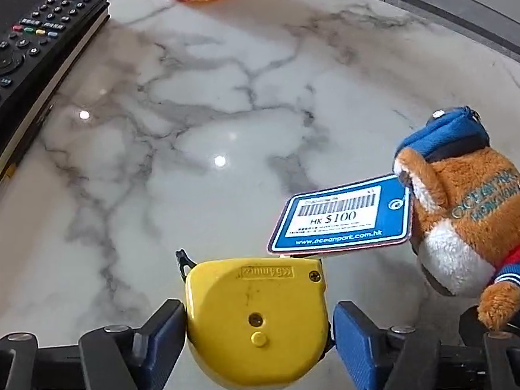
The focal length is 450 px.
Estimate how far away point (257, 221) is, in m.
0.22
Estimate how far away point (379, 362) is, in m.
0.10
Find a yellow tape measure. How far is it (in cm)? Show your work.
Position in the image: (256, 312)
Endpoints: (187, 328), (327, 319)
Size in the image = sqrt((327 - 187)**2 + (328 - 319)**2) = 140 px
Real size ~ 4.2 cm
Distance from the camera = focal length * real size / size in the image = 450 * 4.2 / 140 = 13.5 cm
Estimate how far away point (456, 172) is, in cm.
15.0
